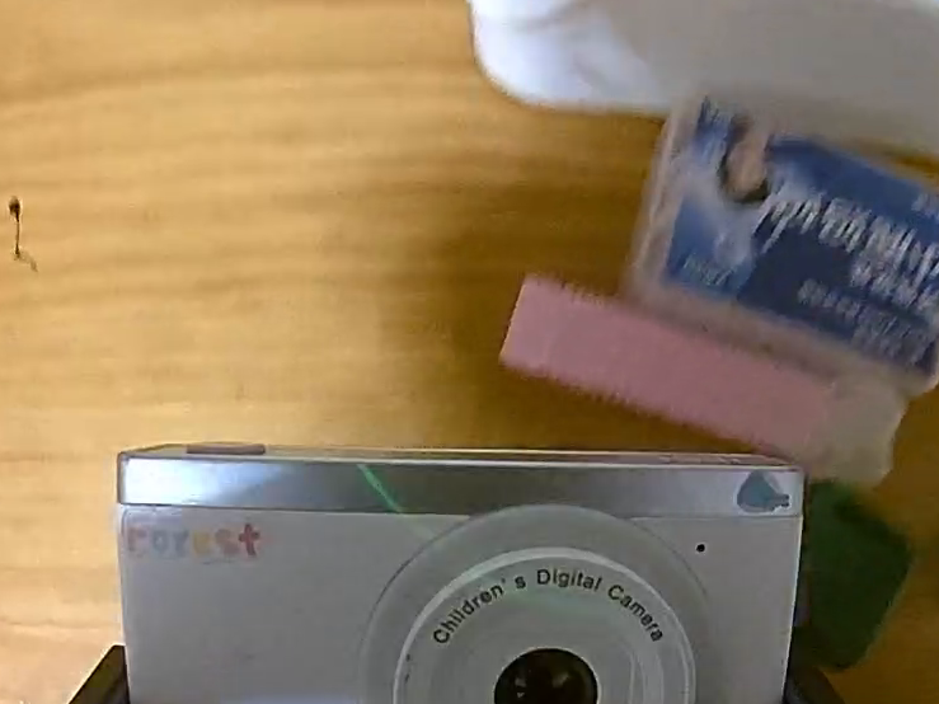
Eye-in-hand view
Input: With y measured upward from the image's bottom edge, which of the blue pack at x=803, y=245 or the pink bar at x=663, y=360 comes first when sorting by y ascending?
Output: The pink bar
Input: If the photo is rotated 90 degrees clockwise, which ends up farther left: the blue pack at x=803, y=245 or the pink bar at x=663, y=360?
Output: The pink bar
Input: Someone facing the camera is told to glance toward the pink bar at x=663, y=360. With 12 o'clock straight ahead, should they glance nearer 9 o'clock or 3 o'clock?
Output: 9 o'clock
